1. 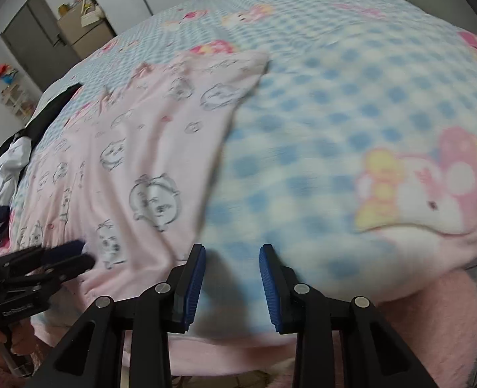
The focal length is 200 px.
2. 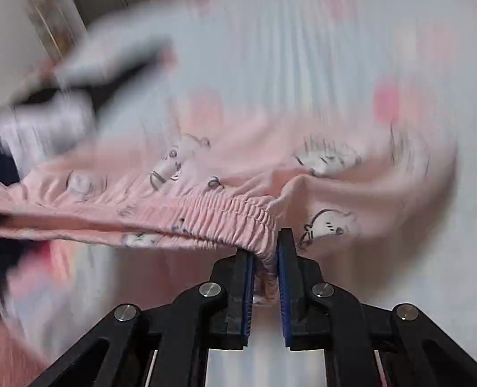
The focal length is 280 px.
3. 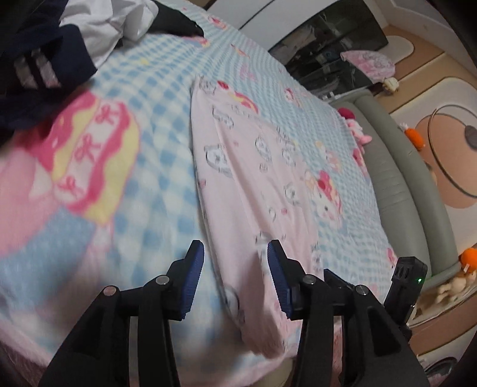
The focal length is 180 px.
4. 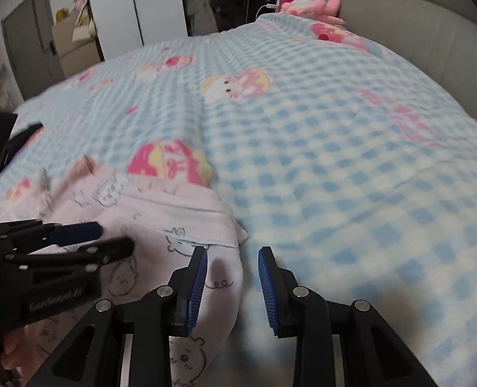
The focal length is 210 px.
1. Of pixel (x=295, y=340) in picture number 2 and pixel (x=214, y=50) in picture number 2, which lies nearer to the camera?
pixel (x=295, y=340) in picture number 2
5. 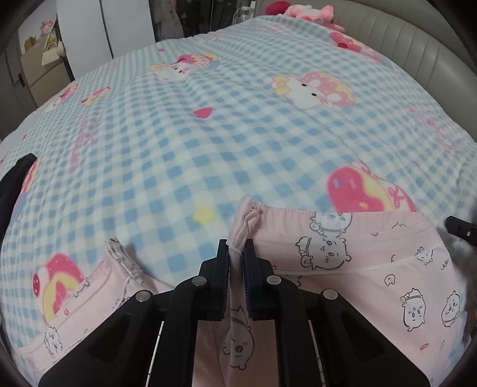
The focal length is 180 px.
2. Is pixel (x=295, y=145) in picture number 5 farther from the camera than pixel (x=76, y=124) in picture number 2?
no
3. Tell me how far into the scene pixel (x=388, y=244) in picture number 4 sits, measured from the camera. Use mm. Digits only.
97
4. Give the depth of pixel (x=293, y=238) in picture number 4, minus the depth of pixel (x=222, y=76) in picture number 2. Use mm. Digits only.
-392
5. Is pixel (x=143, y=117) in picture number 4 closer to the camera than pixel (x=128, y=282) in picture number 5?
no
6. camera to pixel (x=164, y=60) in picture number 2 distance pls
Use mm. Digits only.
689
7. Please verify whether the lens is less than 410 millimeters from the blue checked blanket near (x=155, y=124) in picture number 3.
yes
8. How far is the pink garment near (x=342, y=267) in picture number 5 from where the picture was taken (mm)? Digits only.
116
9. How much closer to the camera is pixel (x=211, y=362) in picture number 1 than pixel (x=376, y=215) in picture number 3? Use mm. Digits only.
599
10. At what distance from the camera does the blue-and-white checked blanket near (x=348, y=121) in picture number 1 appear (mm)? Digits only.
129
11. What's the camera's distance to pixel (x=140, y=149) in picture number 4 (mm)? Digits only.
235
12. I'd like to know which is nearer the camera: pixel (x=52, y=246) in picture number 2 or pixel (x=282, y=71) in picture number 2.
pixel (x=52, y=246) in picture number 2
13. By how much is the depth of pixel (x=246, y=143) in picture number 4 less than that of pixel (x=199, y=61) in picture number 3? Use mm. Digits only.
66
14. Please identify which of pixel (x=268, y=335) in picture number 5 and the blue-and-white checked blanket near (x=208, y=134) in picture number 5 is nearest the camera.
pixel (x=268, y=335) in picture number 5
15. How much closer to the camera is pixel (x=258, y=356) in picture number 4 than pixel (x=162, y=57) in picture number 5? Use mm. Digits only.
369
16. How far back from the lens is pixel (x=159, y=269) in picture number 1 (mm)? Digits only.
116
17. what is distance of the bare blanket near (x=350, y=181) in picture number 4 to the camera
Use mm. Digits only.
168
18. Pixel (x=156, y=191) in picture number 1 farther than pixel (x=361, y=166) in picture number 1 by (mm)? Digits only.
29
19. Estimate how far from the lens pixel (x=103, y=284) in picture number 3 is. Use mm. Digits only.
77
